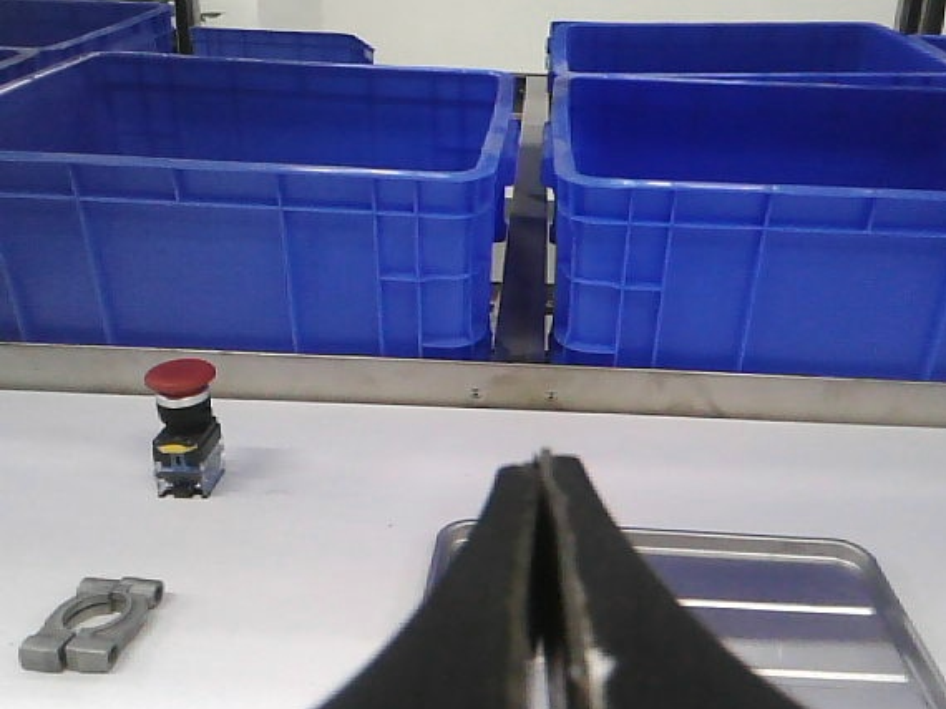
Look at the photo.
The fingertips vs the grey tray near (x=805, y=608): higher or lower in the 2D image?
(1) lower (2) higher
2
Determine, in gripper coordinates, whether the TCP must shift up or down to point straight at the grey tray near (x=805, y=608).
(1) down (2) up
1
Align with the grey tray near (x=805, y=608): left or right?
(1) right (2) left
1
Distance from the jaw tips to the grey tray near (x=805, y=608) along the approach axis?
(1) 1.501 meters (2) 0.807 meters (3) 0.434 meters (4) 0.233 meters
4
